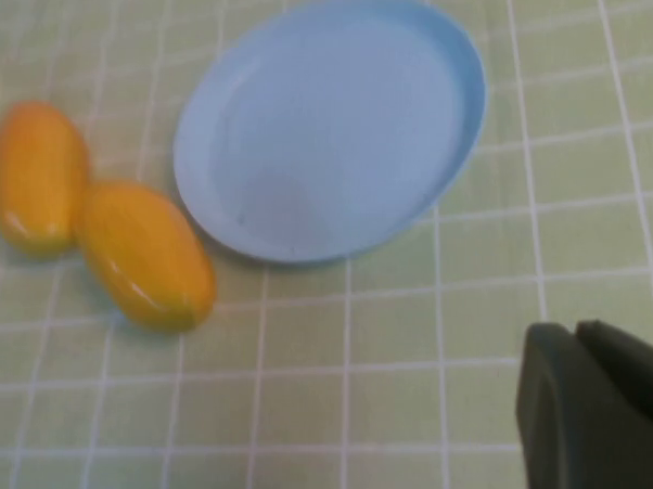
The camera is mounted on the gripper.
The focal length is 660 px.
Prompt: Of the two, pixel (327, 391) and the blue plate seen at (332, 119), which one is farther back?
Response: Looks like the blue plate seen at (332, 119).

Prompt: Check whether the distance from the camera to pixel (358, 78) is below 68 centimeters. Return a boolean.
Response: true

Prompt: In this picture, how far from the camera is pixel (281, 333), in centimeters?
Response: Pixel (281, 333) sits about 35.8 centimeters away.

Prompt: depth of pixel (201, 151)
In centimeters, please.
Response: The depth is 41.9 centimeters.

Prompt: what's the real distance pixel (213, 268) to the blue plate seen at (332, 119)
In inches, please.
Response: Estimated: 4.6 inches.

